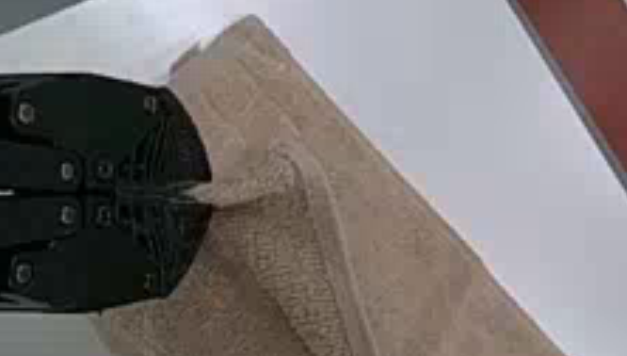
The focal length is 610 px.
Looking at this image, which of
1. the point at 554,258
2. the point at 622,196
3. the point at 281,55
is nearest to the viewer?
the point at 281,55

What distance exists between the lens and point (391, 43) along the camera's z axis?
1.413ft

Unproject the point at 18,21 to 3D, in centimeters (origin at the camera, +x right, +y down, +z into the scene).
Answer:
(-49.0, -26.5, 113.5)

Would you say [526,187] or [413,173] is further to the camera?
[526,187]

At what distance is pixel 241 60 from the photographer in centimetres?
34.0

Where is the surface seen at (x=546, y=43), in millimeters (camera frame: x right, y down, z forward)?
(848, -491, 2130)

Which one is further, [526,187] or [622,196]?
[622,196]

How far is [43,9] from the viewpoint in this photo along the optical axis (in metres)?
1.16

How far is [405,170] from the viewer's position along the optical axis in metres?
0.40

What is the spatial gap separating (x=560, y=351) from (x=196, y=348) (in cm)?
27.7

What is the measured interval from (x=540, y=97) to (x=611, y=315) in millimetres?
199

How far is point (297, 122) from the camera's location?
0.35m

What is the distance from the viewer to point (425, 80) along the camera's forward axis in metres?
0.44

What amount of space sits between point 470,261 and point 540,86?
21.3 cm

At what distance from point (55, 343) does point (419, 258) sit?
0.647 ft

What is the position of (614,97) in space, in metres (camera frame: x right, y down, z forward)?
(1.216, -0.330, 2.320)

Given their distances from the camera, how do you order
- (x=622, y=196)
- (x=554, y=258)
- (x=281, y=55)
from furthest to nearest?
(x=622, y=196) > (x=554, y=258) > (x=281, y=55)

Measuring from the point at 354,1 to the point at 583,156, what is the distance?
0.26 meters

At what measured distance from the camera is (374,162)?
1.210 ft

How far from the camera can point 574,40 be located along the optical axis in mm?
2266

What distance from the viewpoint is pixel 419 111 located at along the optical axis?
1.402 ft

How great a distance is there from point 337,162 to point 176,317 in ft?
0.43
